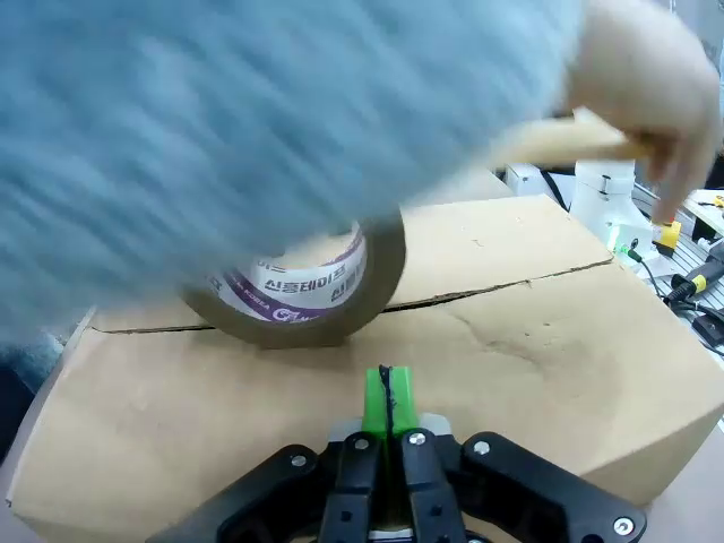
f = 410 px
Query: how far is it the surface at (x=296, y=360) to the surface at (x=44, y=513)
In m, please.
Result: 0.144 meters.
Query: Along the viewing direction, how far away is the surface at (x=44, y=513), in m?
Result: 0.111 meters.
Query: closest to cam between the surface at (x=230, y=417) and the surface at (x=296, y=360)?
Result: The surface at (x=230, y=417).
